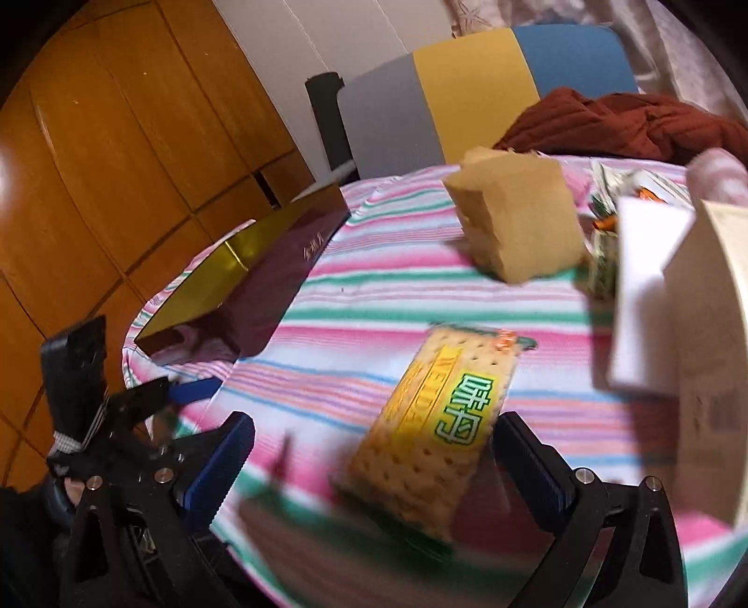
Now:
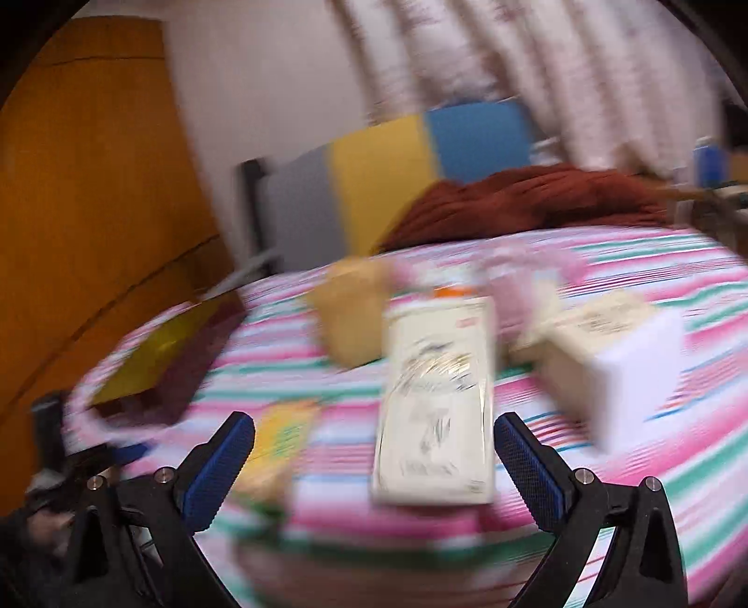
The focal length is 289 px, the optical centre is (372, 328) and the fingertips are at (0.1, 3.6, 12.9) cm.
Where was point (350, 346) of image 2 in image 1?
[521, 252]
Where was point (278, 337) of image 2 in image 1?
[398, 239]
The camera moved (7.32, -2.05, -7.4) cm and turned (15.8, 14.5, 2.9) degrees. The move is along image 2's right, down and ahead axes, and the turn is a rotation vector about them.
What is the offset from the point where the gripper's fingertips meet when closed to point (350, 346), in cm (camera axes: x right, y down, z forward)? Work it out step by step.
Same point in image 1: (521, 252)
Lens distortion: too large to triangulate
Estimated depth ≈ 26.2 cm
Right of the camera = (x - centre x) * depth / focal length = (350 - 372) * 26.2 / 289 = -2.0 cm
Down from the camera = (y - centre y) * depth / focal length = (346 - 328) * 26.2 / 289 = 1.6 cm
From the fingertips = (right, down, depth) - fingertips = (-2.0, 1.6, 26.2) - (0.1, 3.6, 12.9) = (-2.1, -2.0, 13.3) cm
Is that point where the fingertips would close? no
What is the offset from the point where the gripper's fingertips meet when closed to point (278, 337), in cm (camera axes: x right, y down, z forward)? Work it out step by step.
Same point in image 1: (398, 239)
Lens distortion: too large to triangulate
Estimated depth ≈ 36.0 cm
Right of the camera ≈ -12.2 cm
Down from the camera ≈ 1.2 cm
From the fingertips = (right, down, depth) - fingertips = (-12.2, 1.2, 36.0) - (0.1, 3.6, 12.9) = (-12.3, -2.4, 23.1) cm
Is that point where the fingertips would close? no
